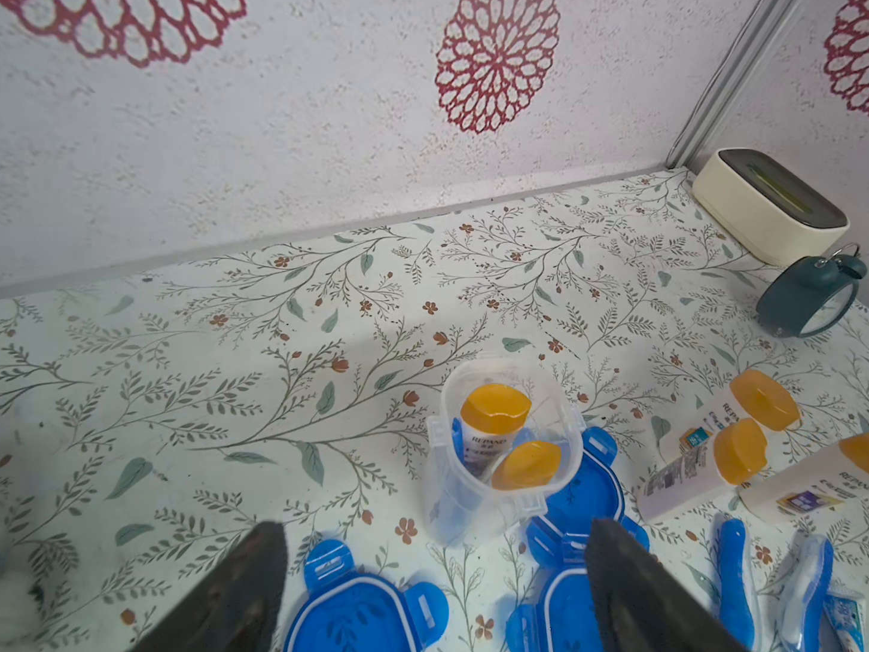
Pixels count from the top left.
- How far in front of the end effector tip, along its axis, is the bottle at [863, 465]?
- The fingertips would draw even with the bottle at [863, 465] after a forward move of 15 cm.
- Would the gripper have to move left or right to meet the blue lid at [364, 627]?
- Measured against the claw, the blue lid at [364, 627] lies left.
- What is the forward (approach-axis) distance from the jaw tips to the blue lid at [364, 627]?
- Ignoring sideways offset, the blue lid at [364, 627] is ahead of the fingertips along the gripper's pointing direction by 9 cm.
- wrist cam says up or down from the tool axis for the blue lid at [364, 627]?
- In the gripper's camera frame, the direction toward the blue lid at [364, 627] is down.
- The bottle at [863, 465] is to the right of the end effector, true?
- yes
